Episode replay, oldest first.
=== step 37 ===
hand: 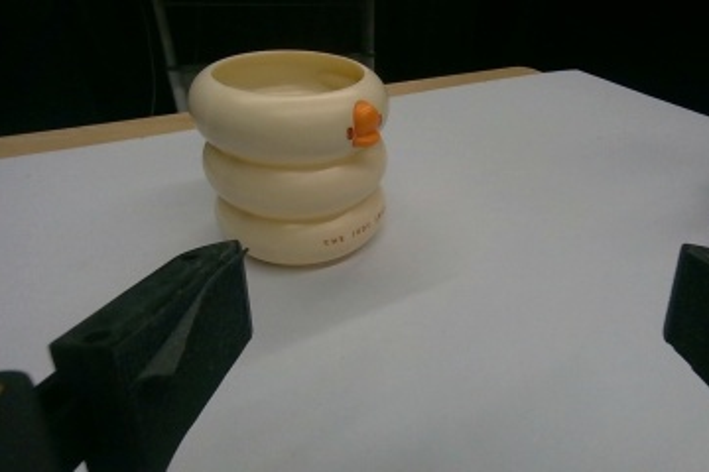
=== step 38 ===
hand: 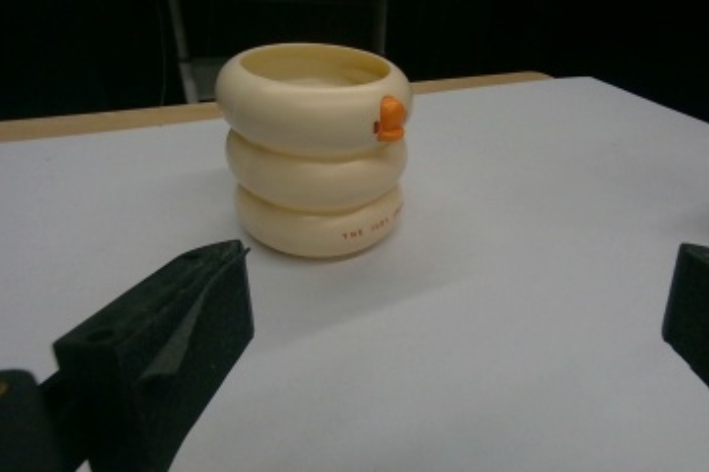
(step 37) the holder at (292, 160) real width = 0.096 m
